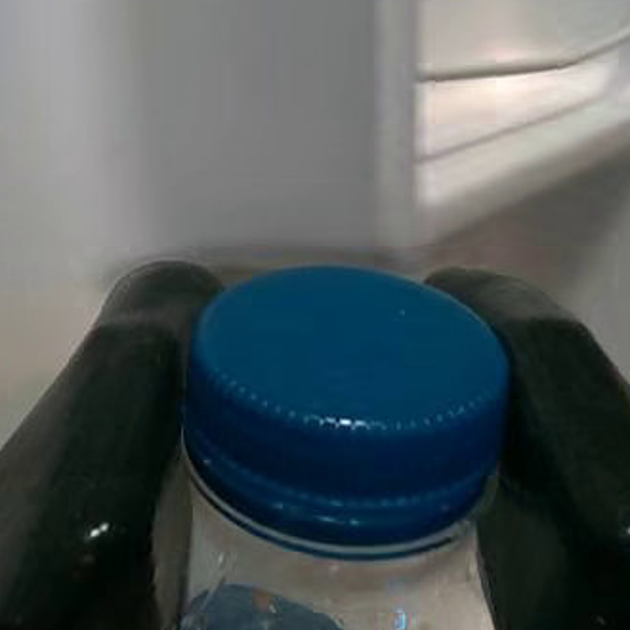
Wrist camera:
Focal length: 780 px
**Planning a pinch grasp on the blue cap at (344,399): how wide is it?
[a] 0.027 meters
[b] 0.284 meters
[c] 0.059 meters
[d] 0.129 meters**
a

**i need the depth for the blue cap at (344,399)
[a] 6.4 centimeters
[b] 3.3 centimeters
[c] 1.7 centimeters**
a

